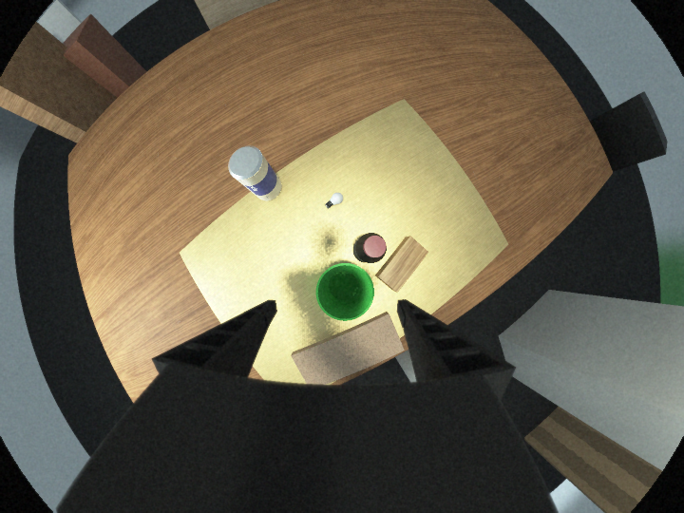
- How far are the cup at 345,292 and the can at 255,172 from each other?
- Looks like 25.2 cm.
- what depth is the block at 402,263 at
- It's 40.0 cm away.
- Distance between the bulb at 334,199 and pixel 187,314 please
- Close to 38.3 cm.
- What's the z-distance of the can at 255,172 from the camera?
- Its depth is about 29.9 cm.
